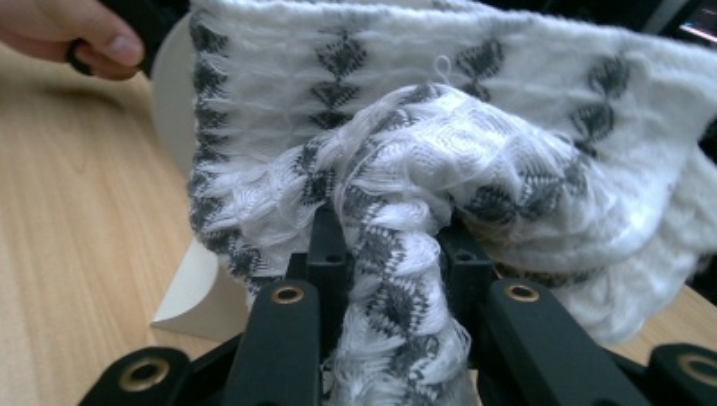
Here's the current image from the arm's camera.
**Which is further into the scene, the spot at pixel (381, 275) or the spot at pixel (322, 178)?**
the spot at pixel (322, 178)

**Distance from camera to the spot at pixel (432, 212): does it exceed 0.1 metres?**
no

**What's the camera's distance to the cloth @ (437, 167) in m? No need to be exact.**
0.08 metres

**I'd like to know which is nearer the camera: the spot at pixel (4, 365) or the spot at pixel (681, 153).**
the spot at pixel (681, 153)

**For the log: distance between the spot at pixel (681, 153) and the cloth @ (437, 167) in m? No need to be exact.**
0.07 metres

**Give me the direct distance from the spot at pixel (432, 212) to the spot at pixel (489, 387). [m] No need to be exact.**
0.03 metres

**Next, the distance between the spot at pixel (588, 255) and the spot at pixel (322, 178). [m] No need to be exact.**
0.06 metres

